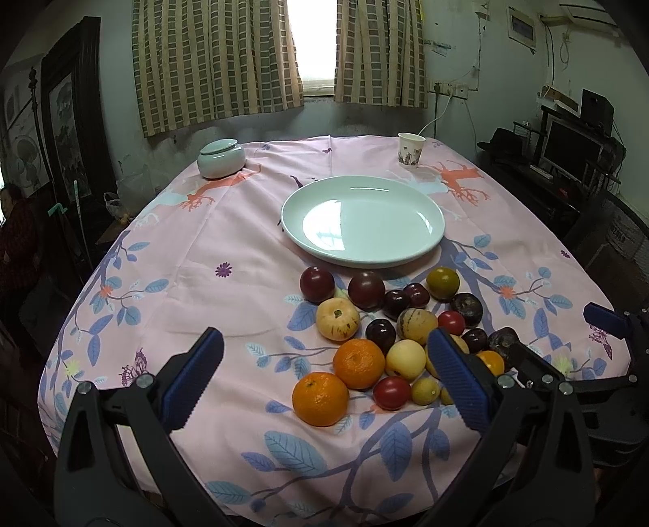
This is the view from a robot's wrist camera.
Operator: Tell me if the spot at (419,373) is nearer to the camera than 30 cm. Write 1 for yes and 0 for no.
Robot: 1
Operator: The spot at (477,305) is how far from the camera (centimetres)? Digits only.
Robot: 24.3
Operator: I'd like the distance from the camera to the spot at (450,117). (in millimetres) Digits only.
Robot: 1127
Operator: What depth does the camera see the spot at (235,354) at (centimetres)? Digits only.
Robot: 23.4
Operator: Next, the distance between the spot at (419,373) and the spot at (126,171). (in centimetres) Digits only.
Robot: 183.9
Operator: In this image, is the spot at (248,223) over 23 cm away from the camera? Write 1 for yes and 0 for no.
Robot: 1
